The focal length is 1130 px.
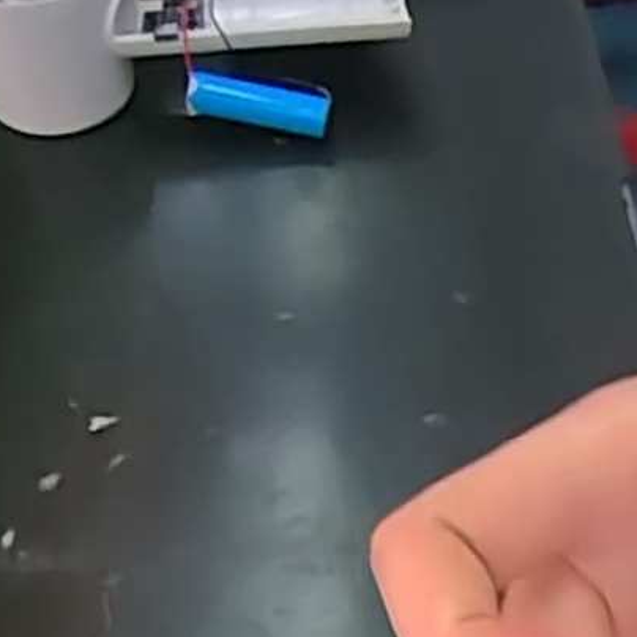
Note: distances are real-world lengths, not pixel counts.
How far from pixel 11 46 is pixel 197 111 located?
67 millimetres

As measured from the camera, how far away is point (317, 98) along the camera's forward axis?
398 mm

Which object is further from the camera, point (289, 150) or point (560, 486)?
point (289, 150)

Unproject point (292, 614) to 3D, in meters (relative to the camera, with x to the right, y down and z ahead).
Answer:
(-0.006, 0.073, 0.276)

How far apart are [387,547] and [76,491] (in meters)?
0.152

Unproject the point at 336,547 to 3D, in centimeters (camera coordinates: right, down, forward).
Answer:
(0.5, 5.9, 28.9)

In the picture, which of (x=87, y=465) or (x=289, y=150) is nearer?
(x=87, y=465)

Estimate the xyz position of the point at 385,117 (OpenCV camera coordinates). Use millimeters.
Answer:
(27, -82, 468)

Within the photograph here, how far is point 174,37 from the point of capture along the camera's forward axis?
402 mm

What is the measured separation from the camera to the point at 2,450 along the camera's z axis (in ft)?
1.033

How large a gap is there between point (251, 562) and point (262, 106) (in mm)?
178

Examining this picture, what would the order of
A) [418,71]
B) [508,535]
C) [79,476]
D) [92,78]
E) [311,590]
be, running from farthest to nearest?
[418,71]
[92,78]
[79,476]
[311,590]
[508,535]

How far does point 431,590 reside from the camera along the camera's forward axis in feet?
0.551

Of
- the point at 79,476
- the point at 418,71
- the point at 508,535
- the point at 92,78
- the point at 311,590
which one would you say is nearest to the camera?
the point at 508,535

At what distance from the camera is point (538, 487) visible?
7.02 inches

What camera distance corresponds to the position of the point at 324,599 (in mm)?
278

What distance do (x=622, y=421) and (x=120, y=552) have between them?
154 millimetres

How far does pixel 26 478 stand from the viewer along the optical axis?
0.307m

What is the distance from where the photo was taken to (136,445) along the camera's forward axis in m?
0.315

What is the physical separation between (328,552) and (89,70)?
0.200m

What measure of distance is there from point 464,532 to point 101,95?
0.897 ft

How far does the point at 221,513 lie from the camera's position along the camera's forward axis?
29.9 cm

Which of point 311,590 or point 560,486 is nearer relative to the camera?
point 560,486
